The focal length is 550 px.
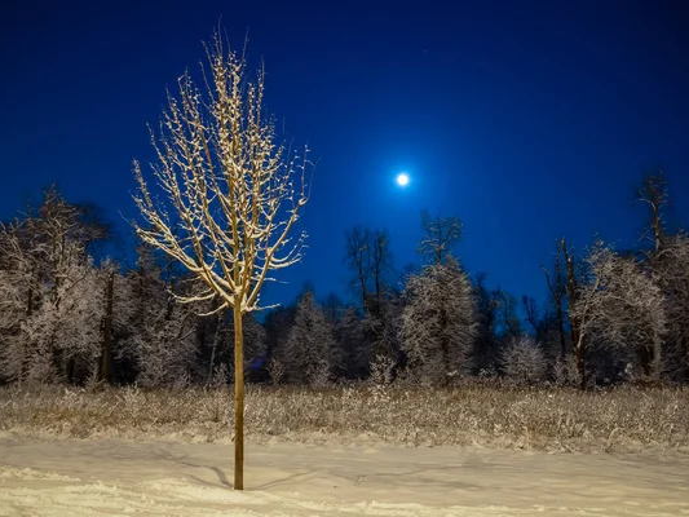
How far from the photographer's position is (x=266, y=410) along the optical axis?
14625 millimetres

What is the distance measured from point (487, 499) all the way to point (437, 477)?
178 cm

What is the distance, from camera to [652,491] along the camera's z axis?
7.48 meters

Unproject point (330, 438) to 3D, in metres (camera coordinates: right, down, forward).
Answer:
(-0.32, 4.10, 12.51)

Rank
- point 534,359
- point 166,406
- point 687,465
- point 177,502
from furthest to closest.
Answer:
point 534,359 → point 166,406 → point 687,465 → point 177,502

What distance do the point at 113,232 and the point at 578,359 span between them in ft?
83.8

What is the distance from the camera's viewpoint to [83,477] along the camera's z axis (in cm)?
740

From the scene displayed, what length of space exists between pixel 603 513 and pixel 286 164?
5.88 metres

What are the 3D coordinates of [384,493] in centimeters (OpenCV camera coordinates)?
(54, 315, 738)

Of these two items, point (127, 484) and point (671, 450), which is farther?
point (671, 450)

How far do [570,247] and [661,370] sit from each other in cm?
760

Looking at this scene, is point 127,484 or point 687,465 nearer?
point 127,484

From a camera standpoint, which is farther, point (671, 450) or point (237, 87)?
point (671, 450)

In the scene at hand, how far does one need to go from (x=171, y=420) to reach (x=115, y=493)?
8734 millimetres

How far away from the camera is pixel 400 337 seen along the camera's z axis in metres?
34.7

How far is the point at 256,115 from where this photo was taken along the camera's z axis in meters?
7.65

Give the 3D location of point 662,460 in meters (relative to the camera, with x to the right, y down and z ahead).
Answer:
(5.98, 3.81, 10.37)

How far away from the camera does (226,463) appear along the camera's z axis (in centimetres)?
982

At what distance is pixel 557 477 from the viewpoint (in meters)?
8.71

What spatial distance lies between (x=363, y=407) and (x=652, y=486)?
8757 millimetres

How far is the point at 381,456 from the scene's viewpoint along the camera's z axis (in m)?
10.8

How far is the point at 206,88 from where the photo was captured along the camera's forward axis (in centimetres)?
779

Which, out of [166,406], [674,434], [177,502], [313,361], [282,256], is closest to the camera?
[177,502]
